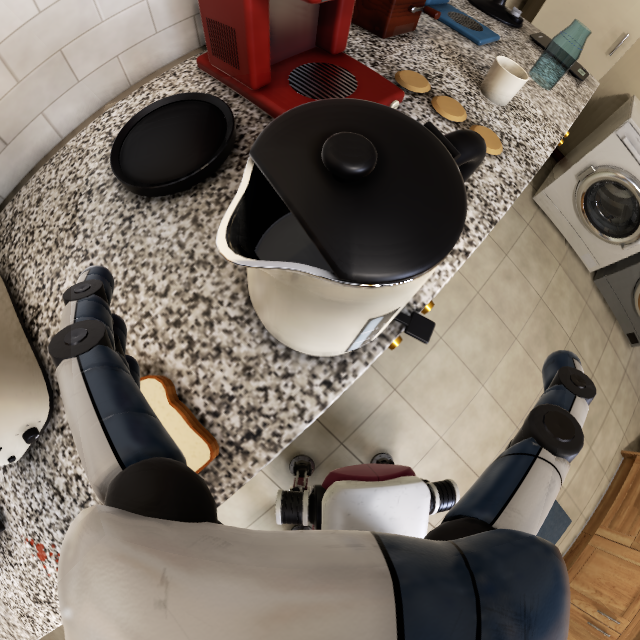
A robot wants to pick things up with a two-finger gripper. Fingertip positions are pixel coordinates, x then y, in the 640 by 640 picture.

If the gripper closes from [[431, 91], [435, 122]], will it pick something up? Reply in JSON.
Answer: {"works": false, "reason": "slips"}

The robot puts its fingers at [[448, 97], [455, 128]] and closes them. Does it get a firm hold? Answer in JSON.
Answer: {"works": true}

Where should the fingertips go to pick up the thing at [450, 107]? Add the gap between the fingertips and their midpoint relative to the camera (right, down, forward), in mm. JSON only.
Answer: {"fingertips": [[439, 94], [462, 130]], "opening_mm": 89, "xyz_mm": [216, -345, 416]}

